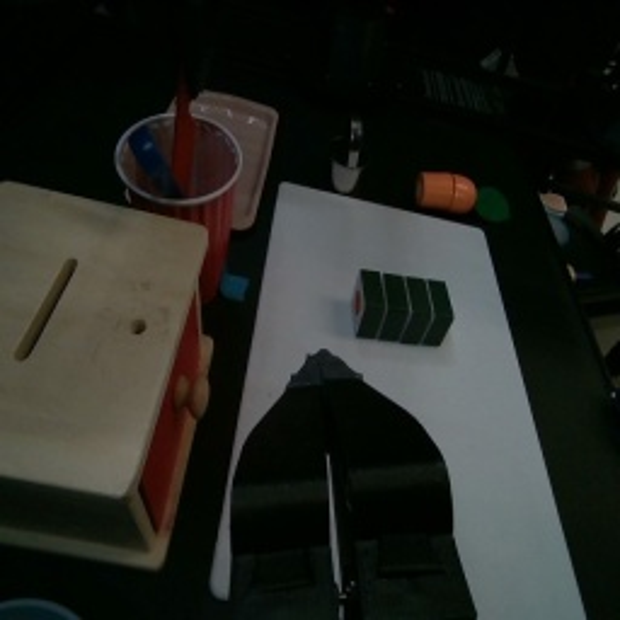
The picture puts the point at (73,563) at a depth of 24.1 cm.
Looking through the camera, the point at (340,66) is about 57.7 cm away.
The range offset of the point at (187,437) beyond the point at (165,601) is 5.0 cm.
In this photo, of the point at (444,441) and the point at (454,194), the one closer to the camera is the point at (444,441).
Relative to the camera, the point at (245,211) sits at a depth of 42.9 cm.
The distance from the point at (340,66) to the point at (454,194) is 24.3 cm.
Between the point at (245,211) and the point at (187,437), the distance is 21.4 cm.
